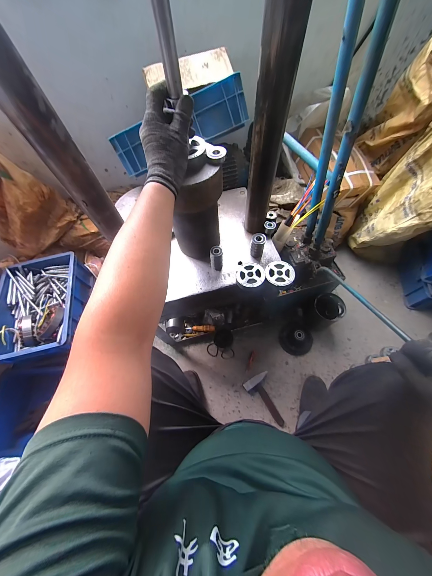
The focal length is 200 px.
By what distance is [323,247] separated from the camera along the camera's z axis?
27.87 inches

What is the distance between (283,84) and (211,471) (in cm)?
64.2

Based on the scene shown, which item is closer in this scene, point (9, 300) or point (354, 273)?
point (9, 300)

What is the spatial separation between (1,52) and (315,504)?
70.8cm

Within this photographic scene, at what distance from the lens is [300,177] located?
102.9cm

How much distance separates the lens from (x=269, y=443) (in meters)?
0.37

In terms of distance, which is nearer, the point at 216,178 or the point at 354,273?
the point at 216,178

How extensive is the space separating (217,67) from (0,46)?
0.57 m

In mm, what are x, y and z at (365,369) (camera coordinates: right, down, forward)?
(318, 175, 431)

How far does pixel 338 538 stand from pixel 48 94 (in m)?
1.30

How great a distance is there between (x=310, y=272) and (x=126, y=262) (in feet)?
2.23

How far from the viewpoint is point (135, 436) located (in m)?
0.20

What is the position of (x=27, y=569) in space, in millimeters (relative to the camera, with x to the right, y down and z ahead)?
(-116, 173, 124)

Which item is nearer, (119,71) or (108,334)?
(108,334)

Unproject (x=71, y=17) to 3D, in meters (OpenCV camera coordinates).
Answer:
(-0.426, -0.801, 0.599)

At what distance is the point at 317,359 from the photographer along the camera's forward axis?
899 millimetres

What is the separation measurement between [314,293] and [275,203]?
0.39 meters

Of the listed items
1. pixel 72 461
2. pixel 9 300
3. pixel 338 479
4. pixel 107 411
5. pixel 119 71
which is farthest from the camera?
pixel 9 300

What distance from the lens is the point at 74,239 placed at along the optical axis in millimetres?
976

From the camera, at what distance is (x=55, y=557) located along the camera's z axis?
130mm

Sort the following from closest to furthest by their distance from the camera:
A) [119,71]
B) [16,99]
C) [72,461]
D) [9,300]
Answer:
[72,461] < [16,99] < [119,71] < [9,300]

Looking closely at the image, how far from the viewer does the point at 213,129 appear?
64.6 centimetres

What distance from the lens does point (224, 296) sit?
3.093ft
